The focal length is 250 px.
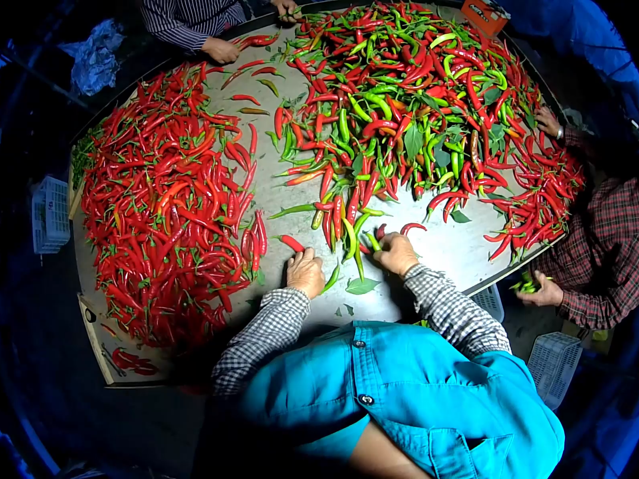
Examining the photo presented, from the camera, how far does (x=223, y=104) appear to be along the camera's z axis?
26.52 inches

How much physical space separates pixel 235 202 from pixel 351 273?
346mm

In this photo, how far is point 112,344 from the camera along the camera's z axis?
1.959 feet

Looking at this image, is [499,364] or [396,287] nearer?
[499,364]

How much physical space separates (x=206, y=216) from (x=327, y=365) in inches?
18.92

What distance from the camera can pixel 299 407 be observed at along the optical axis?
0.663 ft

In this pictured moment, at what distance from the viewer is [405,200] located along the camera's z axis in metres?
0.60

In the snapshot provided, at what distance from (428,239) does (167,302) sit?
2.267 feet

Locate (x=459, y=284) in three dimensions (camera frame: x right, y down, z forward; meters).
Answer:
(0.357, 0.115, 0.550)

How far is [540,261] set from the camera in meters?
0.62

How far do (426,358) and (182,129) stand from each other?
0.81 metres

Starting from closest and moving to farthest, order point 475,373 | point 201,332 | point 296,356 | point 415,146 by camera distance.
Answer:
point 475,373
point 296,356
point 415,146
point 201,332

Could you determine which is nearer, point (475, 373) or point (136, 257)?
point (475, 373)

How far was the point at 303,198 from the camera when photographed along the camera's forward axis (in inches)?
24.53

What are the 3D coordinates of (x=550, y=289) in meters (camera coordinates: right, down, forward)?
(0.610, 0.129, 0.422)

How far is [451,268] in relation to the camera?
56.3 centimetres

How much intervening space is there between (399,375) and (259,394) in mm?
159

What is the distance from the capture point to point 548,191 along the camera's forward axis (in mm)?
531

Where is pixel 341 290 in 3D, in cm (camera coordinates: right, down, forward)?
(5.5, 12.6, 59.7)

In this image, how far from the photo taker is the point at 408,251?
482 mm

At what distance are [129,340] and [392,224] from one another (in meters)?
0.92

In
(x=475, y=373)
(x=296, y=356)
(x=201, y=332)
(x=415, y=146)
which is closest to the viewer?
(x=475, y=373)

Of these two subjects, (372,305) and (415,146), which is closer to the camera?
(415,146)
